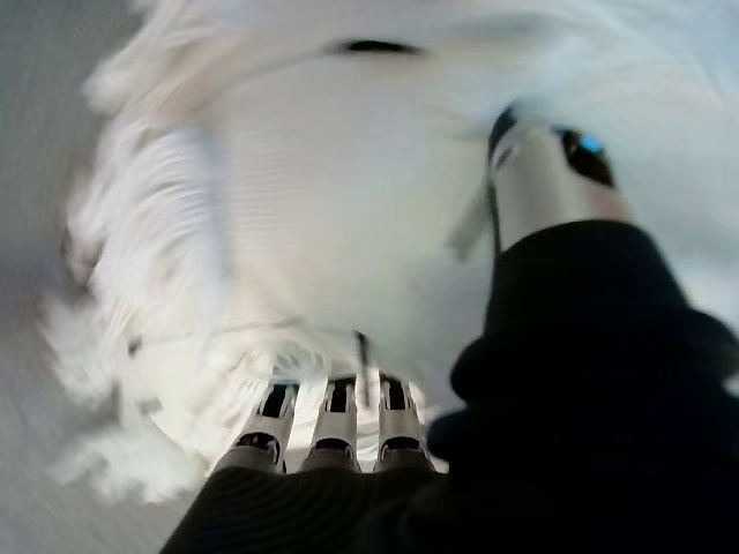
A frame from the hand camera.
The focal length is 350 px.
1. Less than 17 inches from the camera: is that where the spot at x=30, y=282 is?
Yes
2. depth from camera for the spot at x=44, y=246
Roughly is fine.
About 23 centimeters from the camera.
